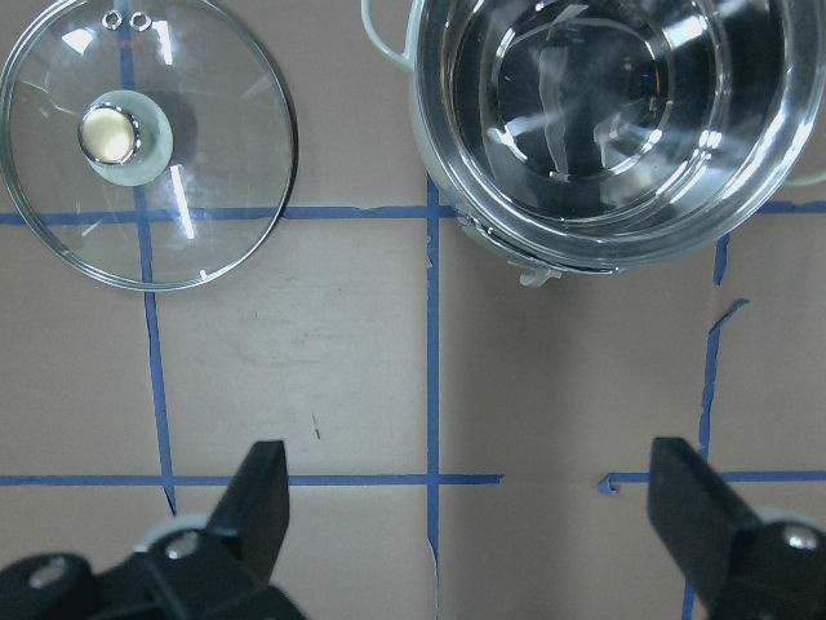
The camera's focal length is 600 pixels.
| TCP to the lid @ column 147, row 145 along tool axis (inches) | 11.8 |
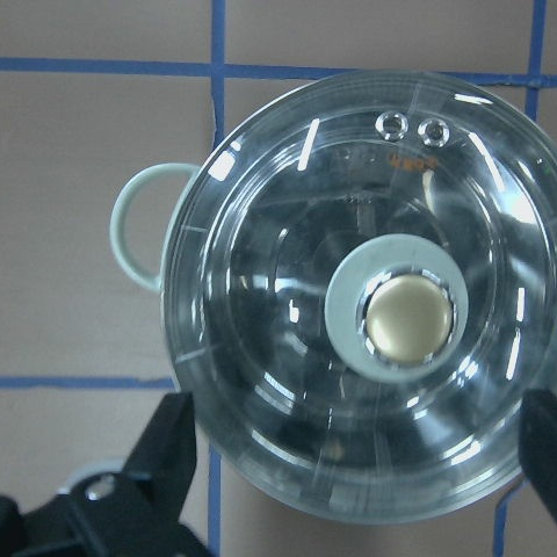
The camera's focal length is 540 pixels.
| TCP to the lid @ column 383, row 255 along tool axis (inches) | 3.9 |
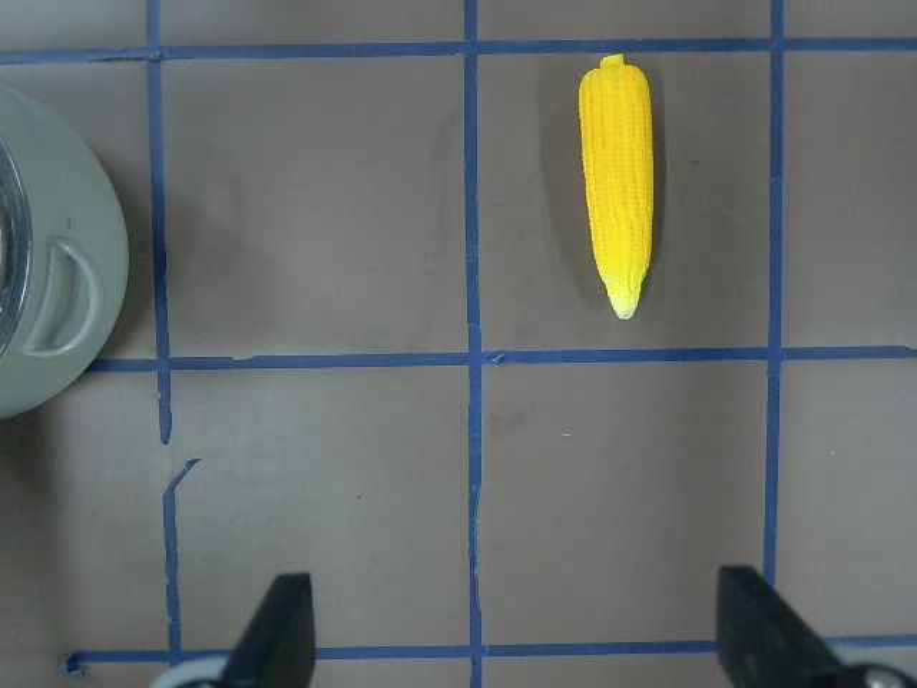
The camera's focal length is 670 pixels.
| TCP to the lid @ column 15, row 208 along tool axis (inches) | 9.1 |
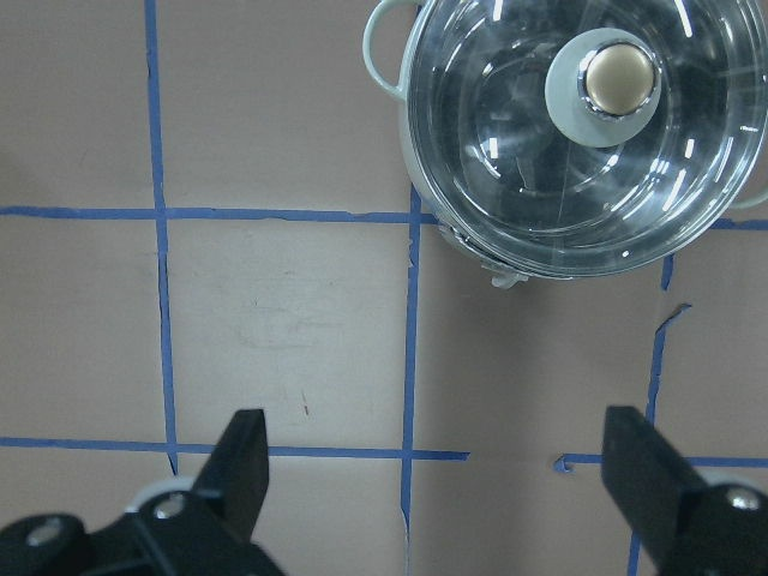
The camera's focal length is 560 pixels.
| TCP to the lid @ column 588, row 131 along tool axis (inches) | 7.8 |
